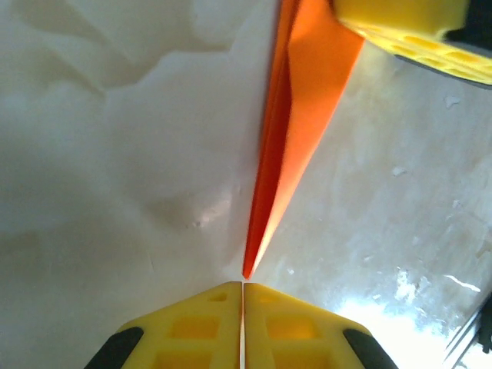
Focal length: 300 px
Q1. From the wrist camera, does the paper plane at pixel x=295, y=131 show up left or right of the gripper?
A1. right

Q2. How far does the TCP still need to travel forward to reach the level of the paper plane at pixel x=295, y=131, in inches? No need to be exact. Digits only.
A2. 1

